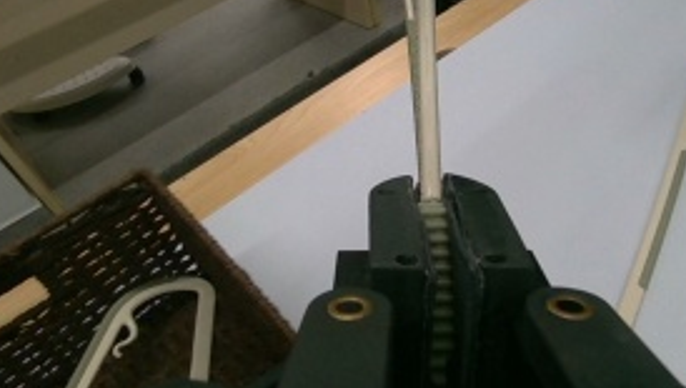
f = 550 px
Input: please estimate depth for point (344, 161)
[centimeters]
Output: 51.3 centimeters
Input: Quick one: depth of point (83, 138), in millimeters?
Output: 1772 millimeters
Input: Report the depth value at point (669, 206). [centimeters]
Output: 39.8 centimeters
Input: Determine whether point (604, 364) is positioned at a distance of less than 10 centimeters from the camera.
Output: Yes
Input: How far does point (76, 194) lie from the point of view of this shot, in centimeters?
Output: 158.1 centimeters
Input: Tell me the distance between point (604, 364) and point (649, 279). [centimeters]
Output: 35.6 centimeters
